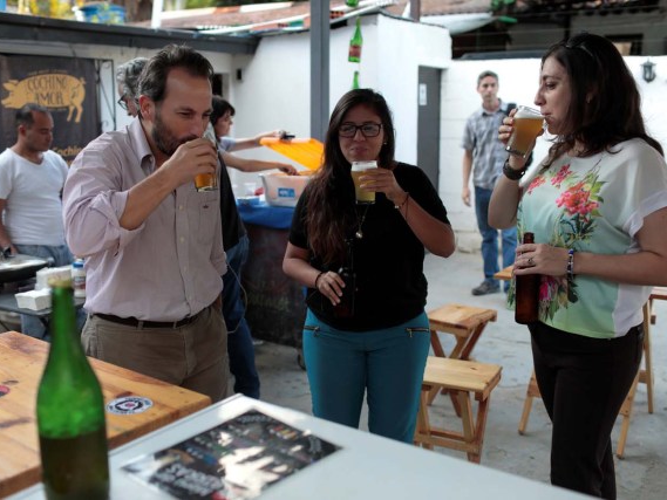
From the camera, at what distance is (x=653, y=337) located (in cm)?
550

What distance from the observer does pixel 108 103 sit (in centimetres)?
662

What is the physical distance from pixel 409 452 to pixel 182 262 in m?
1.05

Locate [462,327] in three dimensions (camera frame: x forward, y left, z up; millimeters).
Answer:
(4091, -776, -466)

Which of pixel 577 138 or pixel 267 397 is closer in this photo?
pixel 577 138

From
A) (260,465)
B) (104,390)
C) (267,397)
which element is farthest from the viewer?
(267,397)

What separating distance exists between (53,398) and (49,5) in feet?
23.1

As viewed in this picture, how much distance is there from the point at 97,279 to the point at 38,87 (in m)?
4.44

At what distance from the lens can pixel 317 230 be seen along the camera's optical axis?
7.88 feet

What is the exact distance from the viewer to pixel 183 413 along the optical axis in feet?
4.96

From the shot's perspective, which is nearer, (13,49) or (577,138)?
(577,138)

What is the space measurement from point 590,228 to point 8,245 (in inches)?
150

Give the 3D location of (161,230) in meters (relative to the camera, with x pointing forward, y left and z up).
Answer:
(2.03, 0.52, 0.06)

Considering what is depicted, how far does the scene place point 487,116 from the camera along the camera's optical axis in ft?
22.2

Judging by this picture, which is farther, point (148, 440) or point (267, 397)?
point (267, 397)

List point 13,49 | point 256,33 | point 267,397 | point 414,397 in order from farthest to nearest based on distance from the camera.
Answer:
point 256,33 > point 13,49 > point 267,397 > point 414,397

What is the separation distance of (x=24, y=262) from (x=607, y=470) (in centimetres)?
316

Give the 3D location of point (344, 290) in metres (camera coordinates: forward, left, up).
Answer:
(2.27, -0.04, -0.14)

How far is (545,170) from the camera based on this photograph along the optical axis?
213 centimetres

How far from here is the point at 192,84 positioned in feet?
6.33

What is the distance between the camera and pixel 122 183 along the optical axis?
6.51 ft

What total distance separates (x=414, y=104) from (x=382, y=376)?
654 centimetres

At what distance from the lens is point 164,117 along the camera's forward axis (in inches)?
76.8
